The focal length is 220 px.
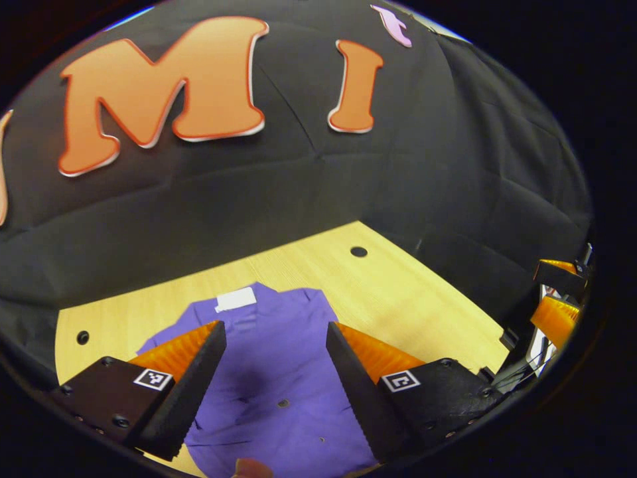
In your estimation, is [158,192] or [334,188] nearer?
[158,192]

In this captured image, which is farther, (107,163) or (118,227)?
(118,227)

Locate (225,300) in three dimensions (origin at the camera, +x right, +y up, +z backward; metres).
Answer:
(-0.205, -0.159, -0.427)

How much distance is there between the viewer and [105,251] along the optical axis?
0.280m

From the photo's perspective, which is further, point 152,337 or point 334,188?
point 334,188

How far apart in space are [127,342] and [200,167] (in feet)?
1.566

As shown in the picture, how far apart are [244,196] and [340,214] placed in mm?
350

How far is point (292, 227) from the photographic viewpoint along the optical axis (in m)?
0.591

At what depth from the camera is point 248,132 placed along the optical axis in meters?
0.317

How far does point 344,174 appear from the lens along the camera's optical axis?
0.548m

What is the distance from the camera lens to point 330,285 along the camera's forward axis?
0.533 metres

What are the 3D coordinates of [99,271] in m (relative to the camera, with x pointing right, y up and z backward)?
(-0.509, -0.087, -0.293)

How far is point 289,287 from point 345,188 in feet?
1.137

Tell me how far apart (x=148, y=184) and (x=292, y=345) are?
42.3 centimetres

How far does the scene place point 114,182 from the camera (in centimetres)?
21.5

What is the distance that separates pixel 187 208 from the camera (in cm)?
35.3

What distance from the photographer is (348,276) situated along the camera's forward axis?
22.72 inches

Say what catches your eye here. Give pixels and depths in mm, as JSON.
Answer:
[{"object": "wooden table", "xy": [416, 299], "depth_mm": 535}, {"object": "white tag", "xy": [235, 299], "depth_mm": 431}, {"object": "purple button-up shirt", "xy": [277, 372], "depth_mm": 290}]
